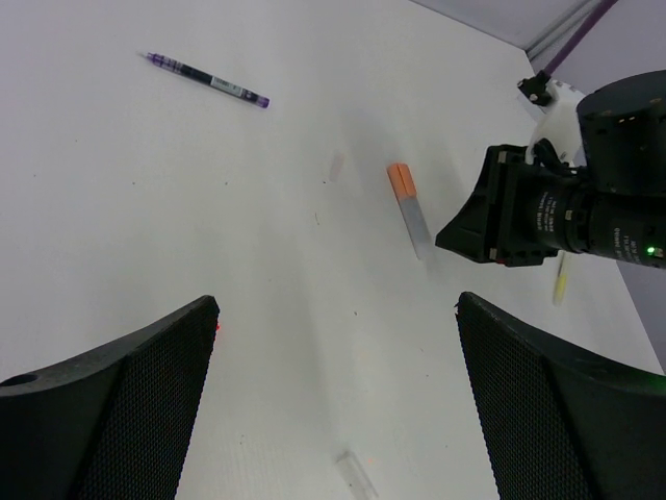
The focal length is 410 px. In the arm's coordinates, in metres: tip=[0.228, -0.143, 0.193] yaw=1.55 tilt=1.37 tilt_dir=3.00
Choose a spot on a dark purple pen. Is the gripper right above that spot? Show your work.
Dark purple pen: pixel (179, 68)
Going straight down, the gripper lands at: (206, 376)
Error right in the picture ~ -0.067 m
Error up in the picture ~ 0.267 m
Picture right, in the arm's axes = (cos(yaw), sin(yaw)) = (cos(1.55), sin(1.55)) = (0.021, 1.000)
Picture up, in the arm's axes = (-sin(yaw), cos(yaw)) = (-1.000, 0.021)
Move = error right * picture right + error up * picture up = -0.067 * (0.021, 1.000) + 0.267 * (-1.000, 0.021) = (-0.268, -0.061) m
New position = tip + move = (0.228, -0.143) + (-0.268, -0.061) = (-0.040, -0.204) m
Distance to move = sqrt((-0.268)**2 + (-0.061)**2) = 0.275 m
Lined up (within 0.02 m)? 0.275 >= 0.02, so no
